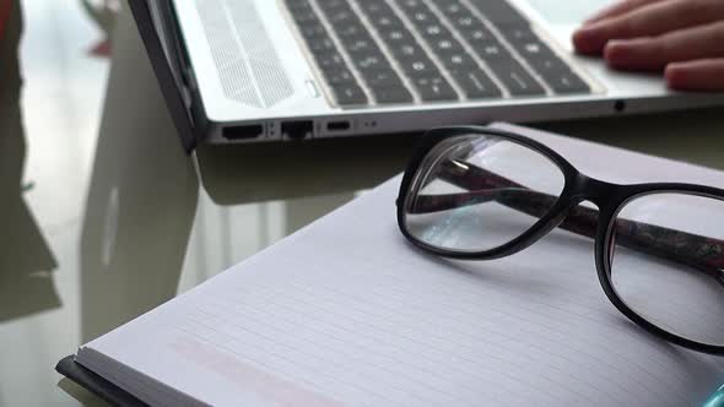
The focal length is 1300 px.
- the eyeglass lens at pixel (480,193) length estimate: 0.051 m
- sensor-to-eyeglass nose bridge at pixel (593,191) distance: 0.381 m
